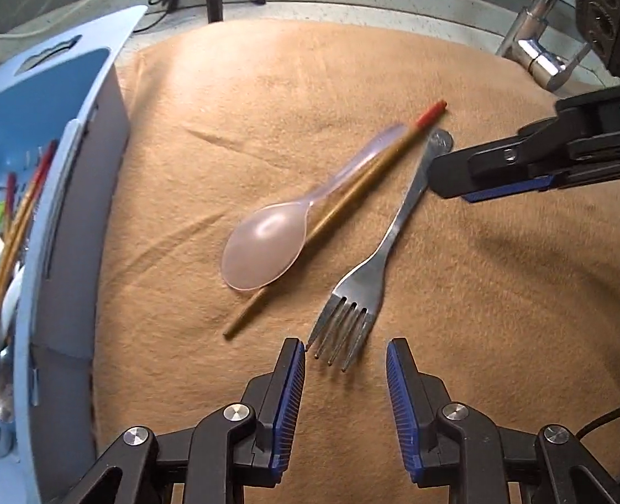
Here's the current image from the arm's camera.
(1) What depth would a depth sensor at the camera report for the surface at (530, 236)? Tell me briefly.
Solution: Its depth is about 18.6 centimetres.
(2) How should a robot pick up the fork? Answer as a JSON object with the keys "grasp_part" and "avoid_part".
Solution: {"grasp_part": "handle", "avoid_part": "tines"}
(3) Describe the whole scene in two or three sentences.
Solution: A translucent pinkish spoon, a wooden chopstick with a red end and a metal fork lie on a tan cloth. A blue container holding more utensils stands on the left. Black gripper fingers with blue pads reach in from the bottom, and another black mechanical part comes in from the right.
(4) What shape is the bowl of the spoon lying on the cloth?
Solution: It is a rounded oval.
